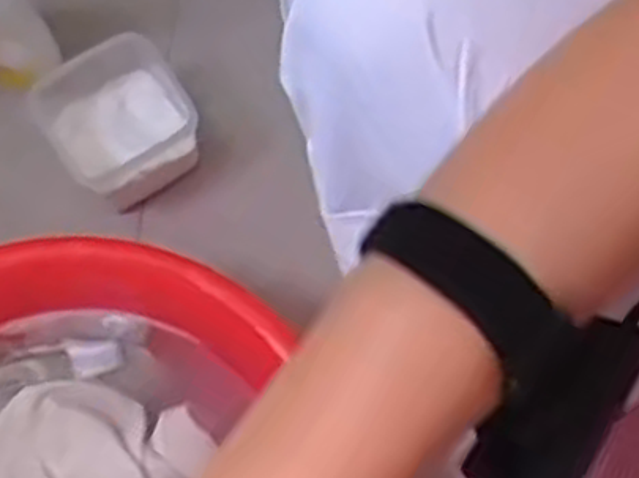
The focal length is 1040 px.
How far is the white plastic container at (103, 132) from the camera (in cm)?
83.6
